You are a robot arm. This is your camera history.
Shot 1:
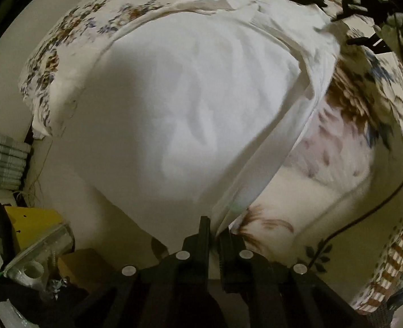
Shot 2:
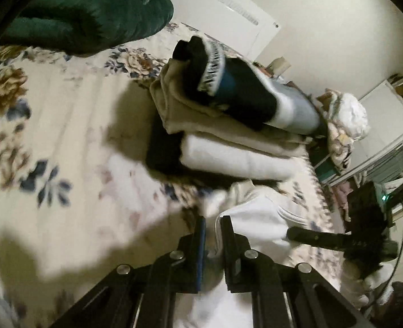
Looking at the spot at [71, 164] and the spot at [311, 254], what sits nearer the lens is the spot at [71, 164].
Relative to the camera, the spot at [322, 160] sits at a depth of 1.406 m.
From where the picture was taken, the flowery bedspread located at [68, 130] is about 0.196 m away.
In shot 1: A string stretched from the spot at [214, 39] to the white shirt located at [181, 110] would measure 0.130 m.
